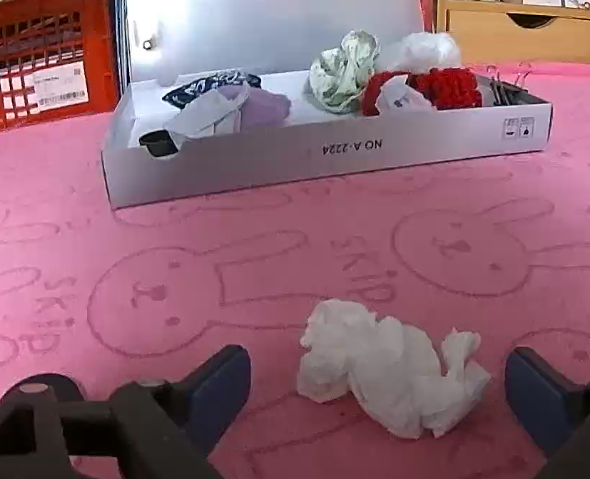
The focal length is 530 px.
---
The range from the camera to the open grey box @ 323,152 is 0.31 metres.
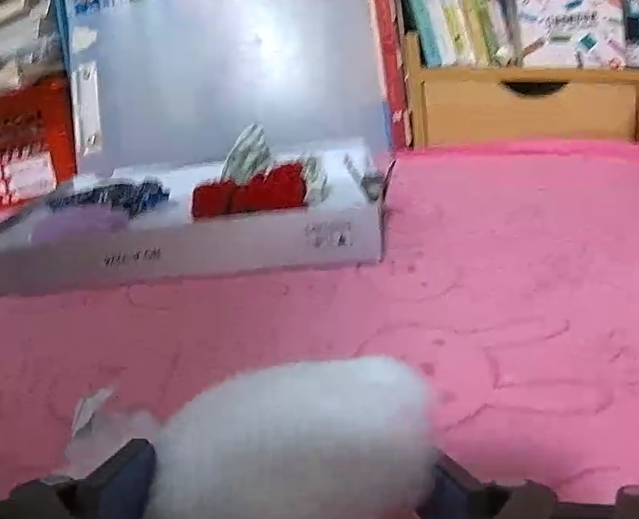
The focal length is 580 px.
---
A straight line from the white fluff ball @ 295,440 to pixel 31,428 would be 0.16 metres long.
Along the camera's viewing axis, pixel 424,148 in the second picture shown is 0.59 metres out.
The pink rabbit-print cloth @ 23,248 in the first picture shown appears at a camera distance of 0.27 metres.
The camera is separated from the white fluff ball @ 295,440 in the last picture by 0.12 metres.
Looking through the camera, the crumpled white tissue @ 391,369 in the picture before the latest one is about 0.14 metres away.
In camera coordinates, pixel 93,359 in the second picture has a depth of 0.27 metres.
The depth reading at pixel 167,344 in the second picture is 0.28 metres.
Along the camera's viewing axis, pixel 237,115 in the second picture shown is 0.56 metres out.
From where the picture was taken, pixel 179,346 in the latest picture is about 0.27 metres away.
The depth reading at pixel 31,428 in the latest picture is 0.22 metres.
